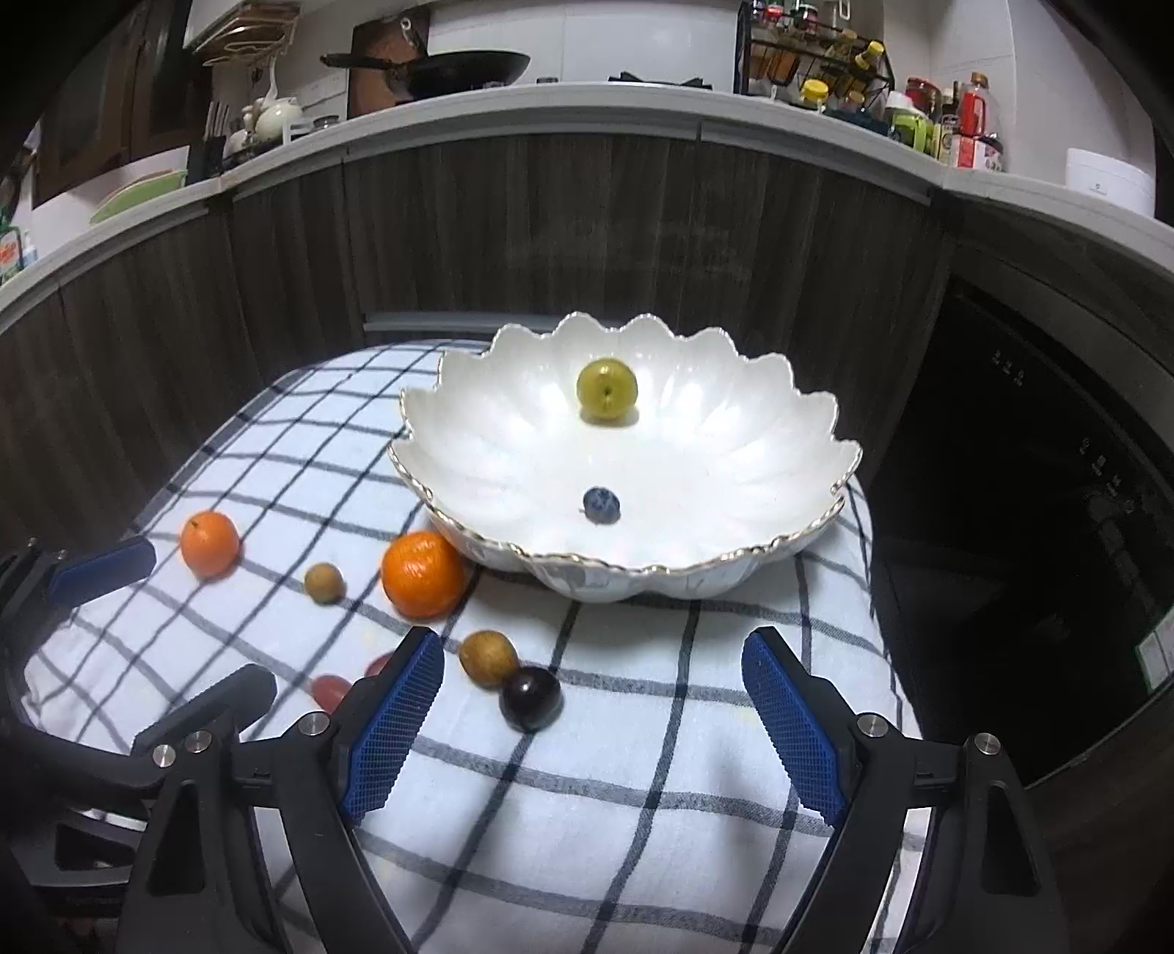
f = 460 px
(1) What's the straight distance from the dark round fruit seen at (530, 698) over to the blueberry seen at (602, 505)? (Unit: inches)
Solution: about 4.9 inches
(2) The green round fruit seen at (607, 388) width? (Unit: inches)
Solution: about 1.9 inches
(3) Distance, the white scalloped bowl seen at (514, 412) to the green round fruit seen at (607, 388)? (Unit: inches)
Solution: about 3.0 inches
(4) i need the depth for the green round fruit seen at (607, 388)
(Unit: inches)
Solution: about 13.3 inches
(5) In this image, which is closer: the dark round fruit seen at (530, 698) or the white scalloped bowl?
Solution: the dark round fruit
